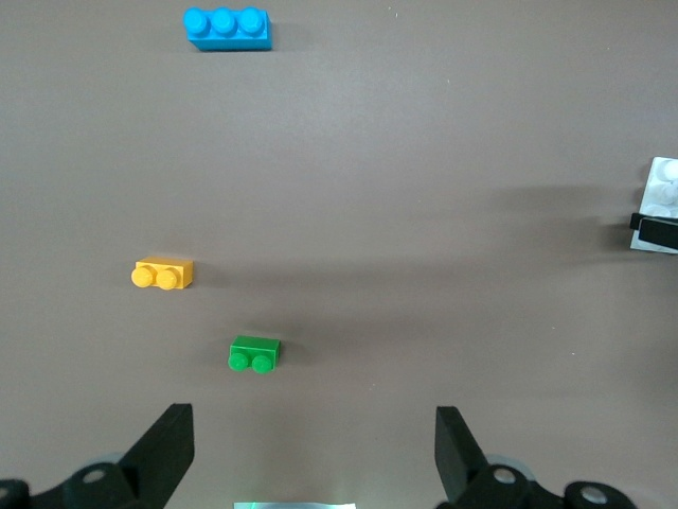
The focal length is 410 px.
point (x=140, y=364) camera range (inches): 23.8
sensor-to-point (x=158, y=195) distance (inches): 21.7
camera range to point (x=327, y=190) (inches): 21.8
